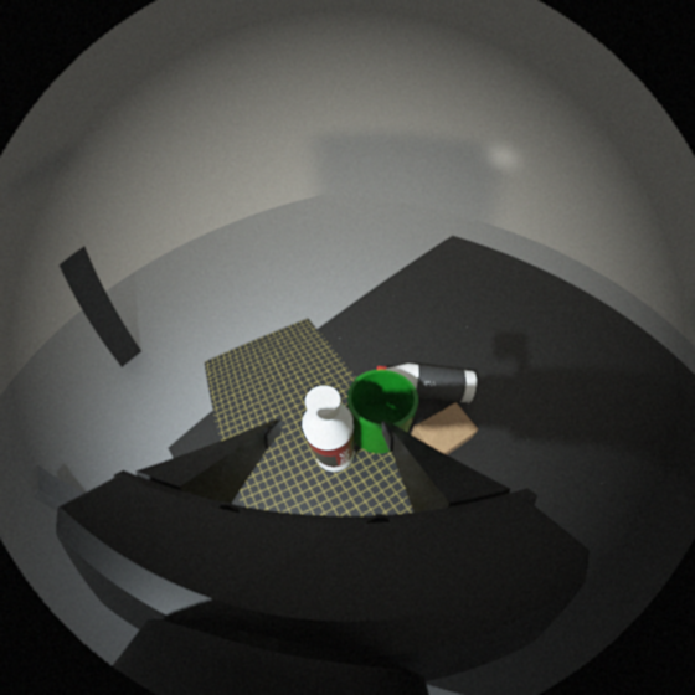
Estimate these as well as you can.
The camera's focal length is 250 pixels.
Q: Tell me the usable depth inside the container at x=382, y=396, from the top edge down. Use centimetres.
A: 7.2
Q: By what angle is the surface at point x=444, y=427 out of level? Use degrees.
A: 0
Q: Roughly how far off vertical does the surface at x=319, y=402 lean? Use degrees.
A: 90
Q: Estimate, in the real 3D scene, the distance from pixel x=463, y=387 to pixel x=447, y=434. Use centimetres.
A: 7.4
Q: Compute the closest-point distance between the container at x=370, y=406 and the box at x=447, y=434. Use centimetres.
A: 0.6
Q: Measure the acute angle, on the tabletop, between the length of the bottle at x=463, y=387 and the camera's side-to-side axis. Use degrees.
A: 12
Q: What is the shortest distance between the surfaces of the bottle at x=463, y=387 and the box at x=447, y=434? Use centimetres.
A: 1.0
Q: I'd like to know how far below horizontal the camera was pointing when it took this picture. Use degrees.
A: 44
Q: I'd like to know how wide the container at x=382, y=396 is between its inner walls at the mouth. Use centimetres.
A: 7.3
